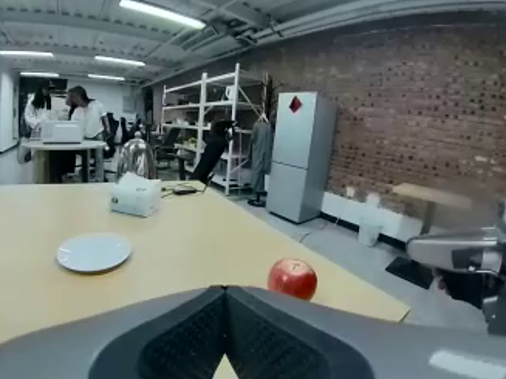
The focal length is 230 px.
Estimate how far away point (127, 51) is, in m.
4.790
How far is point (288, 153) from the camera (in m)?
2.661
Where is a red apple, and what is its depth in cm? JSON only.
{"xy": [294, 279], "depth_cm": 32.4}
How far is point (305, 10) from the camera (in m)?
2.814
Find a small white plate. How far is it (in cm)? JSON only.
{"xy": [96, 252], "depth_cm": 43.5}
